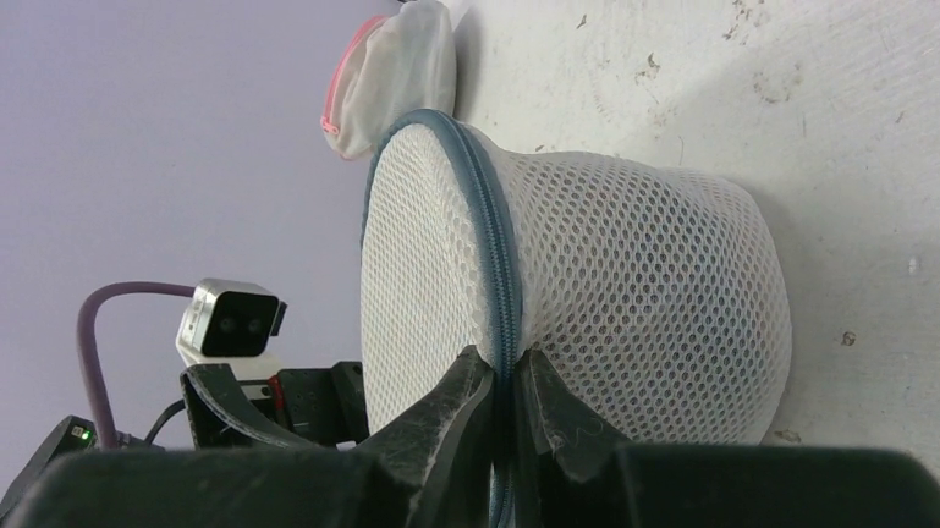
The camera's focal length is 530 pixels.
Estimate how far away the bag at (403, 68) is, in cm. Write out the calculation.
Physical span ≈ 15.5 cm
Edge pixels: (323, 109), (452, 44)
Span in the image = sqrt((452 - 323)^2 + (109 - 44)^2) = 144 px
Distance from the camera = focal length * physical span / span in the image = 530 * 15.5 / 144 = 57.0 cm
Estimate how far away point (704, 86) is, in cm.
26.1
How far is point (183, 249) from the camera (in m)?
0.681
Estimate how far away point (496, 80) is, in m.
0.496
